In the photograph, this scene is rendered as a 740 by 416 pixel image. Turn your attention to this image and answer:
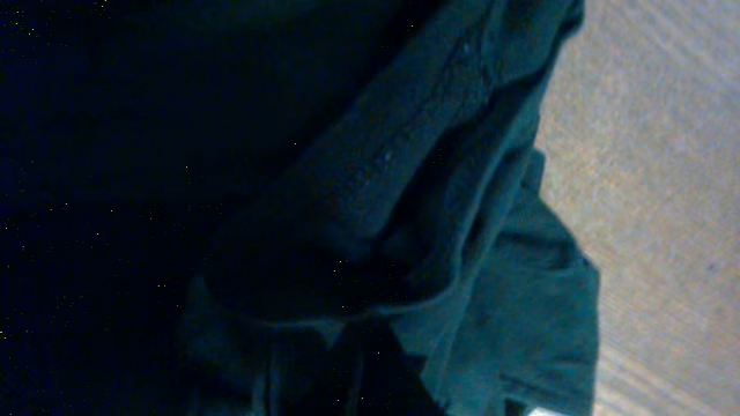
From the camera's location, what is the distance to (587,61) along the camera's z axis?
0.552 feet

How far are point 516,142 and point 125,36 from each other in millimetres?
154

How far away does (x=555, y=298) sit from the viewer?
0.179m

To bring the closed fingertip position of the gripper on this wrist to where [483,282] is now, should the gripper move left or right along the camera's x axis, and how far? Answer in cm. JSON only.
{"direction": "right", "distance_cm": 5.4}

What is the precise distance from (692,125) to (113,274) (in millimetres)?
270

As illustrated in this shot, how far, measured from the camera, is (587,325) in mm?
185

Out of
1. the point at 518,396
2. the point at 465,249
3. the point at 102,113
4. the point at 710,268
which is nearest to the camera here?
the point at 102,113

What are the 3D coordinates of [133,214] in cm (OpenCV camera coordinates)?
(-8.6, 0.3, 13.8)

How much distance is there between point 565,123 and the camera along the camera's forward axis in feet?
0.556

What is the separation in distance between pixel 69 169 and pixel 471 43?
157 mm

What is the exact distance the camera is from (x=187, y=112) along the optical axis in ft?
0.451

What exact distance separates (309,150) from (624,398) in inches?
8.27

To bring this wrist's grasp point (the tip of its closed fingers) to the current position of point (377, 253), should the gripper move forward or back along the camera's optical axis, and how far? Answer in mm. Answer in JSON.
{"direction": "forward", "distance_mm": 63}

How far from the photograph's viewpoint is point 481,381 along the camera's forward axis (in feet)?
0.577

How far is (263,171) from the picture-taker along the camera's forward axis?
0.147 m

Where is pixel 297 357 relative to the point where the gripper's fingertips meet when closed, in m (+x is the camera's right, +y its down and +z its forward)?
(-0.027, 0.025, 0.055)

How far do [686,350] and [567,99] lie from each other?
0.522 feet

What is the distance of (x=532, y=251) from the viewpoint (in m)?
0.174

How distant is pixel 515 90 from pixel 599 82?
45mm

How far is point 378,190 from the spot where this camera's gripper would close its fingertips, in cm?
7.2

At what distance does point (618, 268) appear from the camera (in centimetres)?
18.7

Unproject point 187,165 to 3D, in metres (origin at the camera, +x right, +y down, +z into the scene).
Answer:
(-0.067, -0.016, 0.141)

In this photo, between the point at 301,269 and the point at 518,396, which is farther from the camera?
the point at 518,396

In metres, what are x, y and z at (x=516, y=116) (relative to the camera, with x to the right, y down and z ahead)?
(0.064, -0.039, 0.160)

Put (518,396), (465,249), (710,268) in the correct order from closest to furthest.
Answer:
(465,249) → (518,396) → (710,268)

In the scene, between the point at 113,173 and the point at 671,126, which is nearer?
the point at 113,173
